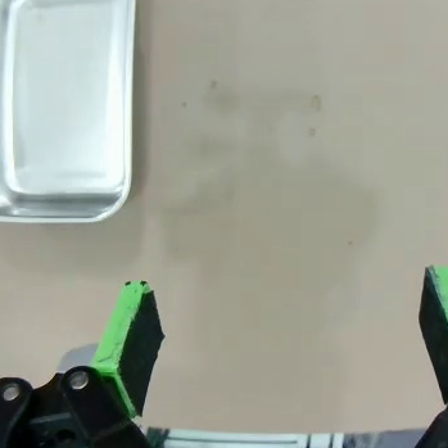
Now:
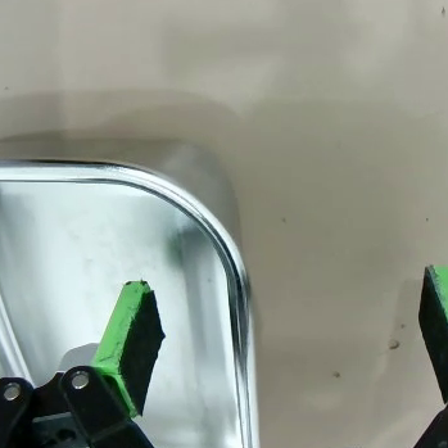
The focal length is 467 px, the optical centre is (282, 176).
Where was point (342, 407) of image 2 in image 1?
[186, 130]
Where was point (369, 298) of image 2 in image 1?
[194, 52]
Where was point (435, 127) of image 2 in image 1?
out of view
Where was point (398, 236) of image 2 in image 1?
[206, 19]
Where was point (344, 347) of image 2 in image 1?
[184, 83]
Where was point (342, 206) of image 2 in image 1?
[180, 5]
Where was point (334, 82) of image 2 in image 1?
out of view
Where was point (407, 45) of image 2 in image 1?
out of view
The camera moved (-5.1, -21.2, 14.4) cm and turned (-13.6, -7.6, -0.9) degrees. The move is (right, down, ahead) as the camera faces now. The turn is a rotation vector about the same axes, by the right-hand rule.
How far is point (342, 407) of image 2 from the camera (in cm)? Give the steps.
In image 1: (186, 130)
Lens distortion: too large to triangulate
Depth by eye ≈ 18.1 cm
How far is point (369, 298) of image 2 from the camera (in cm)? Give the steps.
In image 1: (194, 52)
Lens distortion: too large to triangulate
Depth by eye ≈ 16.2 cm
